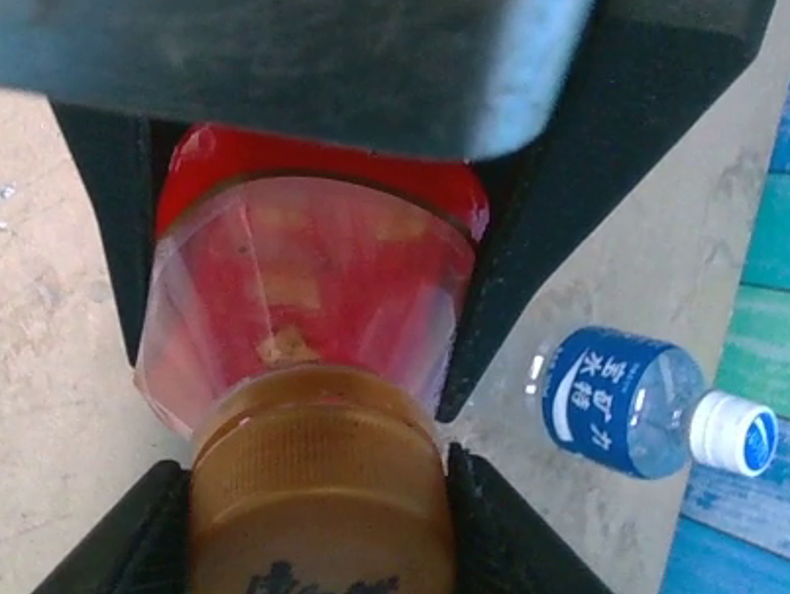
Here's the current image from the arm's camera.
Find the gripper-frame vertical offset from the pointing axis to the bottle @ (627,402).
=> You'd move 145 mm down.
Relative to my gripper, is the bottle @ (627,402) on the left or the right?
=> right
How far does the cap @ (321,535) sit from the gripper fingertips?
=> 16 mm away.
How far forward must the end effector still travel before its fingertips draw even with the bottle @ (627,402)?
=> Roughly 193 mm ahead of the tips.
